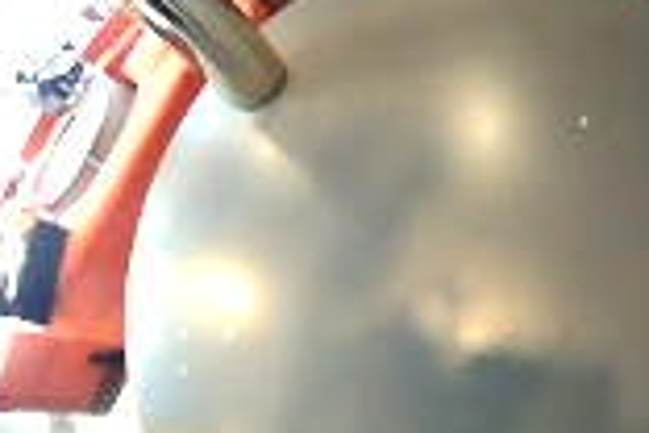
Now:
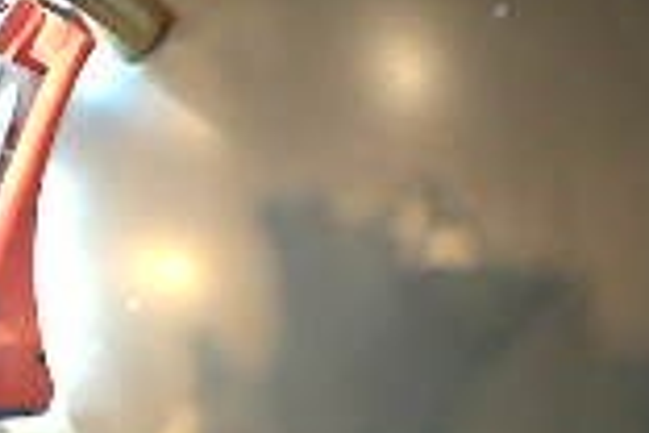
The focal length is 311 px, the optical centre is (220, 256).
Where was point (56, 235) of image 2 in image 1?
[150, 258]
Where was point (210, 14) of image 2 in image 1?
[320, 77]
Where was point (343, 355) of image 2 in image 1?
[404, 411]
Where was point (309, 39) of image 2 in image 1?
[409, 124]
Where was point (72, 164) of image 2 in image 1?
[174, 198]
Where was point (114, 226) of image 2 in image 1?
[211, 263]
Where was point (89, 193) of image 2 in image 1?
[189, 230]
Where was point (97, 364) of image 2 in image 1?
[176, 382]
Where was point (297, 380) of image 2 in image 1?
[361, 427]
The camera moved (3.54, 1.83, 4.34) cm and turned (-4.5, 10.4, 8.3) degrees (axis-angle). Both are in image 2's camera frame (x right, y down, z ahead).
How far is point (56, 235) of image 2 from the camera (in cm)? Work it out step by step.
Match in image 1: (150, 258)
Lens distortion: too large to triangulate
Depth by eye ≈ 40.3 cm
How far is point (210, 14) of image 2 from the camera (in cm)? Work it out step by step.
Match in image 1: (320, 77)
Lens distortion: too large to triangulate
Depth by eye ≈ 31.2 cm
